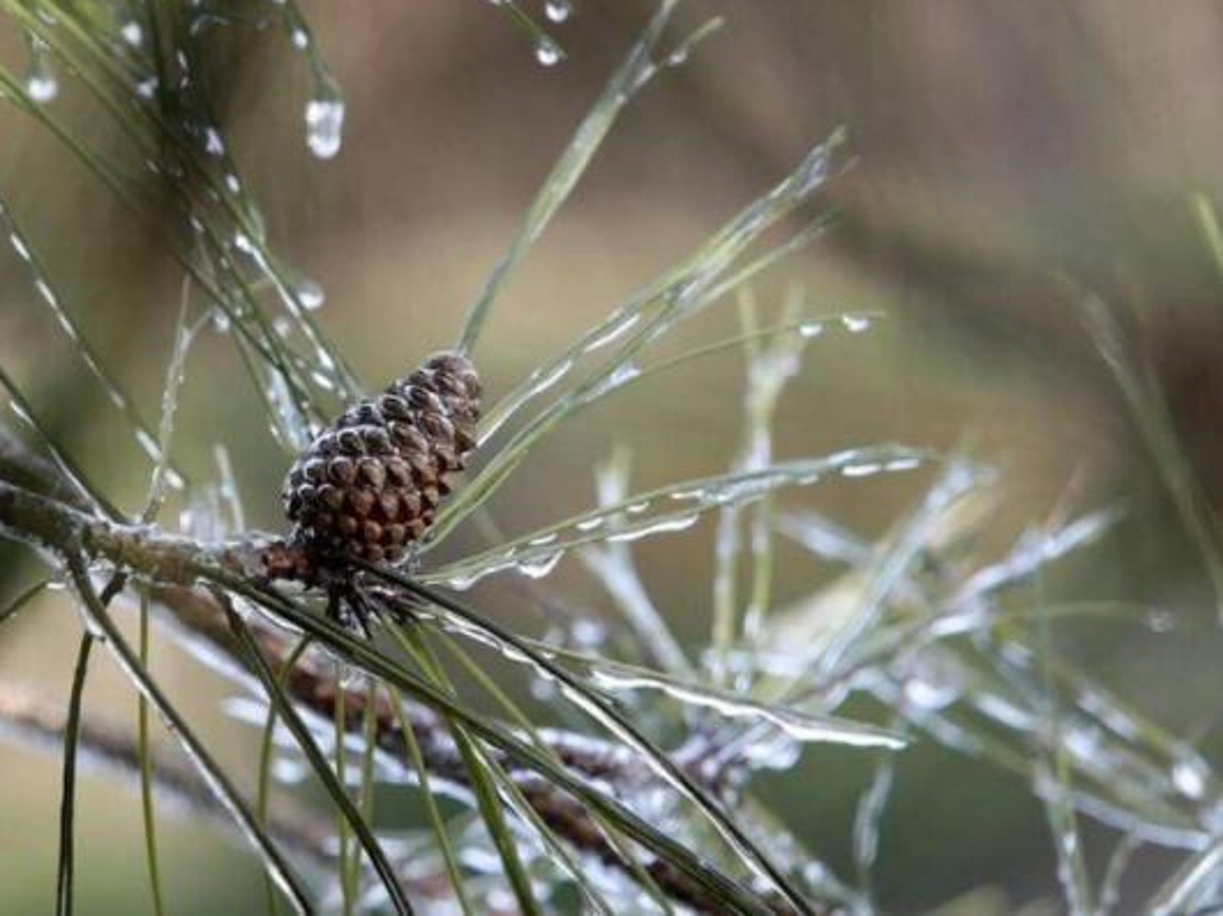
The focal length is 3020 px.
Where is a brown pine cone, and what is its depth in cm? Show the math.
Position in the image: (386, 467)
Edges: (308, 559), (471, 368)
Apparent size = √((471 − 308)² + (559 − 368)²) = 251 px
Actual size ≈ 4.4 cm
Depth = focal length × actual size ÷ apparent size = 3020 × 4.4 ÷ 251 = 52.9 cm
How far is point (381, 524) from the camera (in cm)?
52.0
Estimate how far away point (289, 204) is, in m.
0.63
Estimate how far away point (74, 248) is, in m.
0.58
